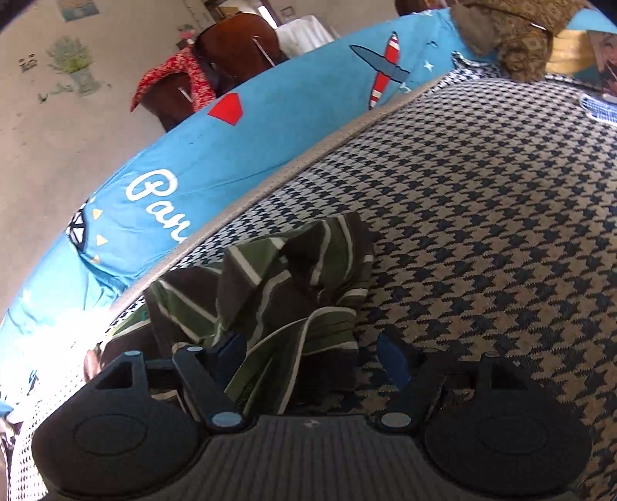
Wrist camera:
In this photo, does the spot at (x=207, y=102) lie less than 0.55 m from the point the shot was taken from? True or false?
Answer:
False
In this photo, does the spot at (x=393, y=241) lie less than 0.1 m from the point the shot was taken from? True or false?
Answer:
False
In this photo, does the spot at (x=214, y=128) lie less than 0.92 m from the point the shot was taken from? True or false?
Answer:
True
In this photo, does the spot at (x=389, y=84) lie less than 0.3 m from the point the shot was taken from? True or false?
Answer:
False
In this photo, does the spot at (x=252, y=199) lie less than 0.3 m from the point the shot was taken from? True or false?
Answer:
False
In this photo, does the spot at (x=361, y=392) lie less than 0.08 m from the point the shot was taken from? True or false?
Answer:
False
